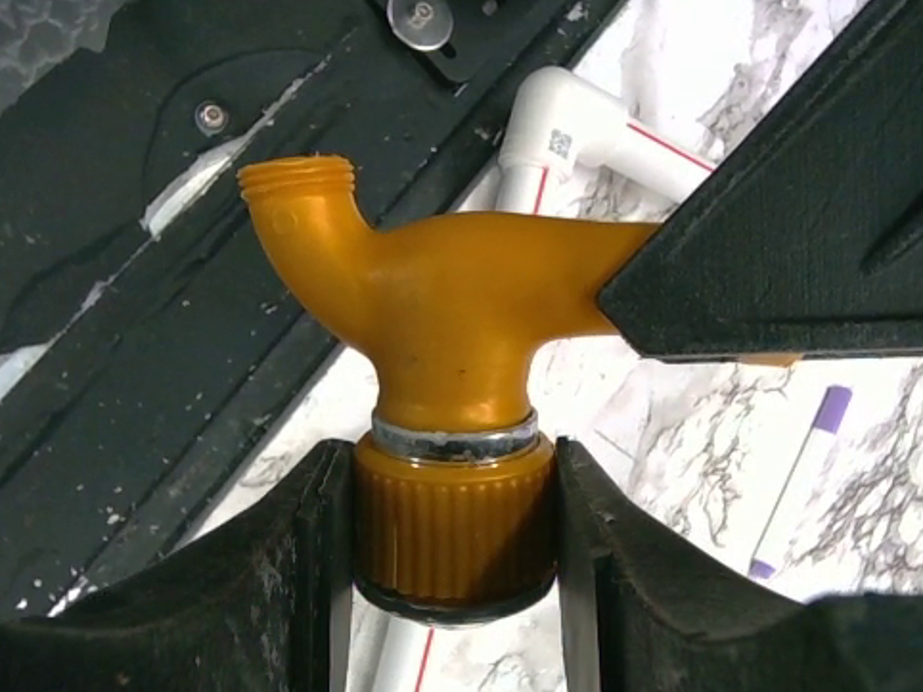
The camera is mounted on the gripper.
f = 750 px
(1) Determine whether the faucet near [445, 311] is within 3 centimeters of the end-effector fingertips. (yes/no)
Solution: no
